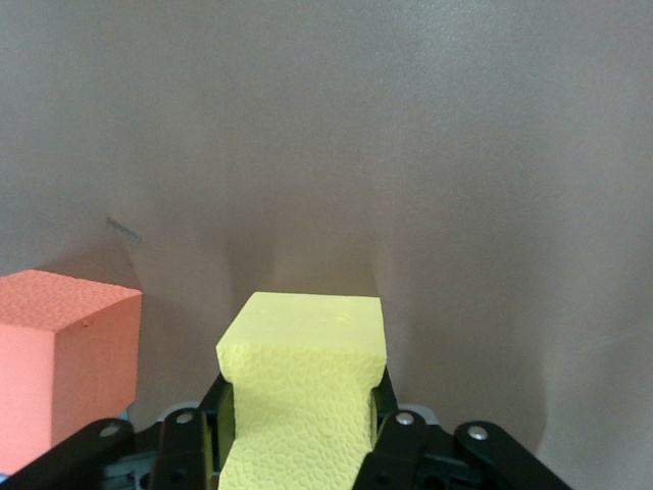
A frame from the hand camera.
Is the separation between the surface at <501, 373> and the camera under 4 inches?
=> No.
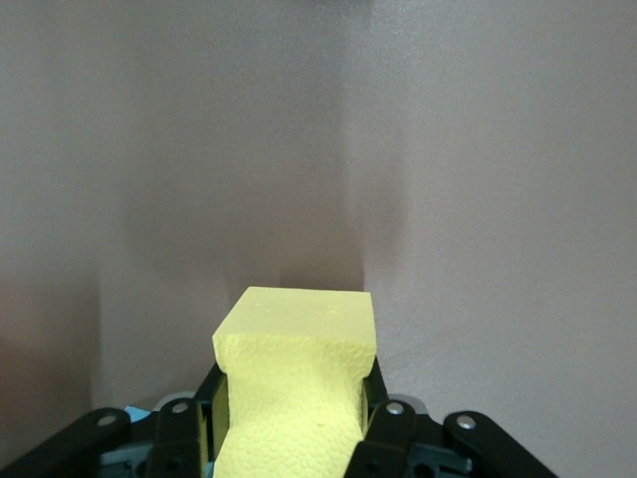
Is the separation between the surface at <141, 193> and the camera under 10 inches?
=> Yes.
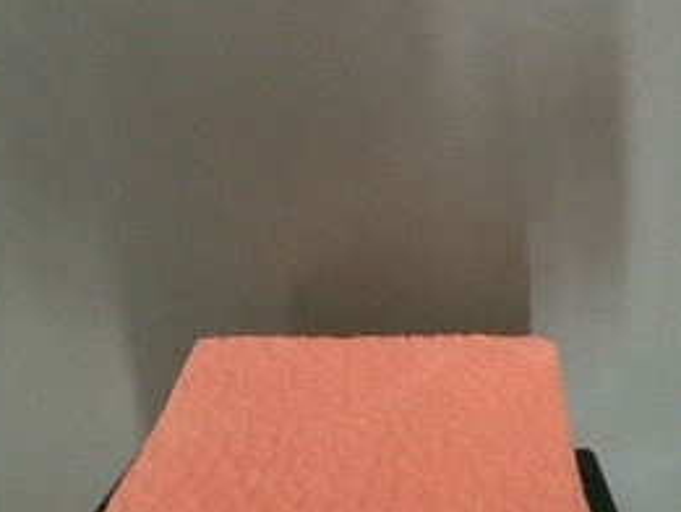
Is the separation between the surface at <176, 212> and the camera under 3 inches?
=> No.
